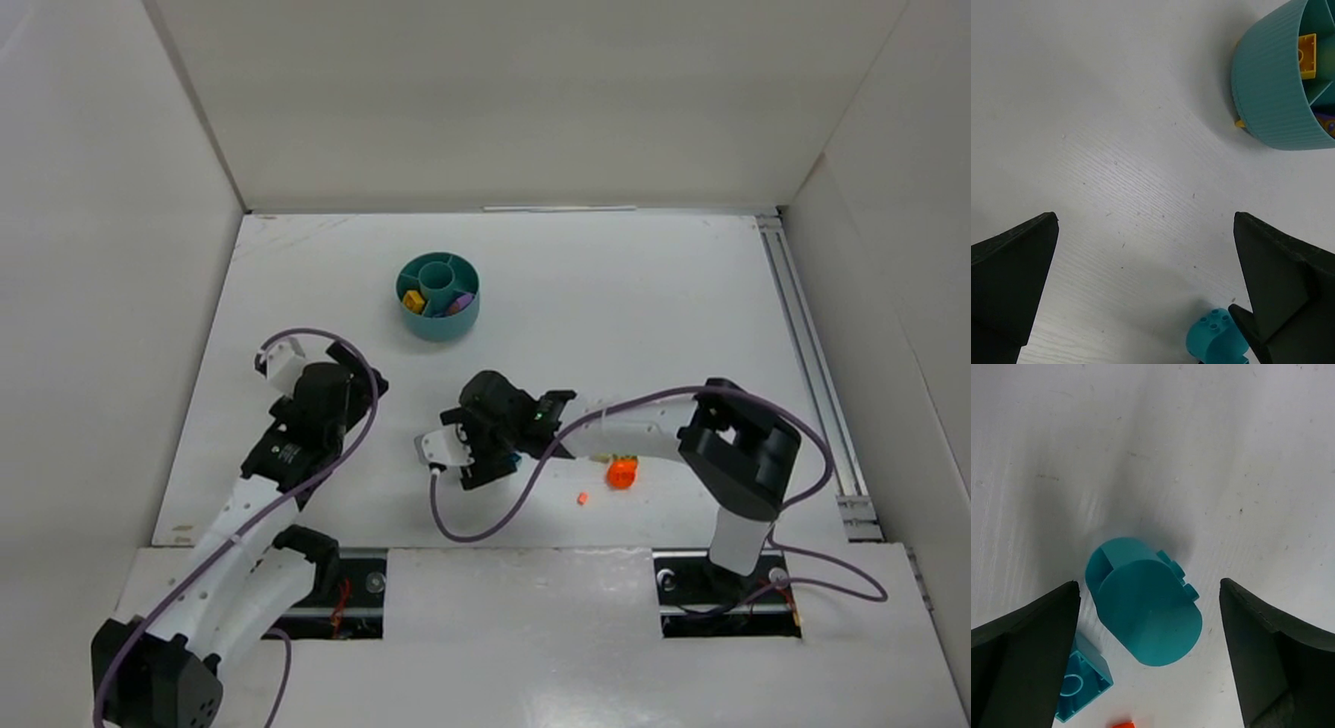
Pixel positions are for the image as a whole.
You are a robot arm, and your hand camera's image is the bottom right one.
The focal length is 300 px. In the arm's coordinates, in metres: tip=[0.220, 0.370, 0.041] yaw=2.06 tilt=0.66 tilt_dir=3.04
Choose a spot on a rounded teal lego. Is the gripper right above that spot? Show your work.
Rounded teal lego: pixel (1143, 610)
Going straight down, the gripper lands at: (1149, 587)
Offset right in the image ≈ -0.009 m
Offset up in the image ≈ -0.003 m
Image right, in the arm's axes = (cos(yaw), sin(yaw)) = (cos(2.06), sin(2.06)) = (-0.470, 0.883)
Image up, in the arm's axes = (-sin(yaw), cos(yaw)) = (-0.883, -0.470)
Move = offset right × image right + offset up × image up = -0.009 × (-0.470, 0.883) + (-0.003) × (-0.883, -0.470) = (0.007, -0.007) m
Goal = tip + move = (0.220, 0.370) + (0.007, -0.007) = (0.227, 0.363) m
Distance to move = √(0.007² + (-0.007)²) = 0.010 m
Lined up (within 0.02 m)? 0.010 < 0.02, so yes
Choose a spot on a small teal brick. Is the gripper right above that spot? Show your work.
Small teal brick: pixel (1079, 686)
Going straight down, the gripper lands at: (1149, 587)
Offset right in the image ≈ -0.040 m
Offset up in the image ≈ -0.045 m
Image right, in the arm's axes = (cos(yaw), sin(yaw)) = (cos(2.06), sin(2.06)) = (-0.470, 0.883)
Image up, in the arm's axes = (-sin(yaw), cos(yaw)) = (-0.883, -0.470)
Move = offset right × image right + offset up × image up = -0.040 × (-0.470, 0.883) + (-0.045) × (-0.883, -0.470) = (0.059, -0.014) m
Goal = tip + move = (0.220, 0.370) + (0.059, -0.014) = (0.279, 0.356) m
Distance to move = √(0.059² + (-0.014)²) = 0.061 m
Lined up (within 0.02 m)? 0.061 ≥ 0.02, so no
